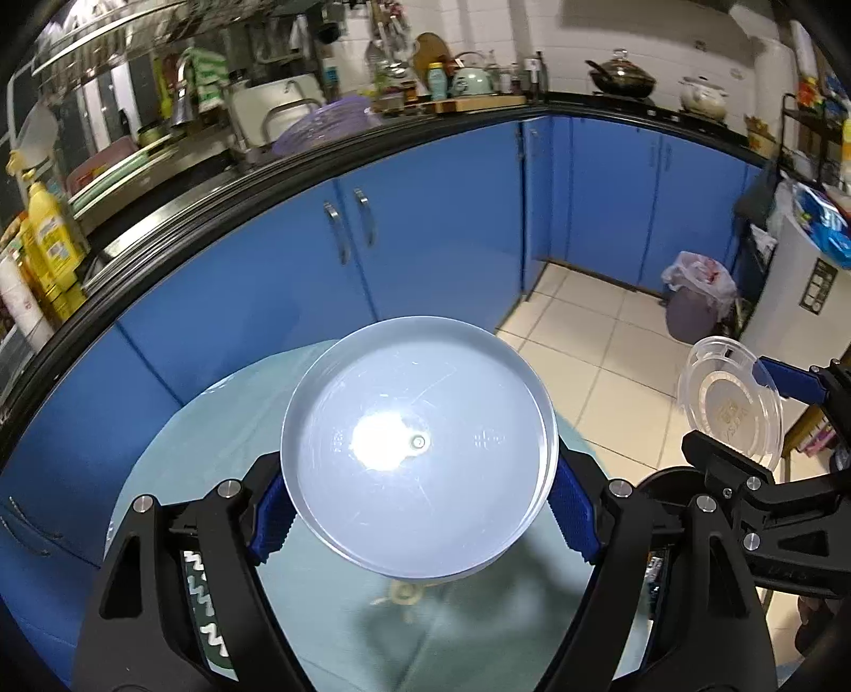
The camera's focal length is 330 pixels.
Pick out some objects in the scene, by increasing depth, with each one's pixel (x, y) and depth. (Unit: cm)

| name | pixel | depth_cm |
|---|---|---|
| purple plastic basket | [349, 115] | 57.0 |
| white cutting board | [251, 105] | 61.0 |
| purple trash bin | [690, 318] | 94.6 |

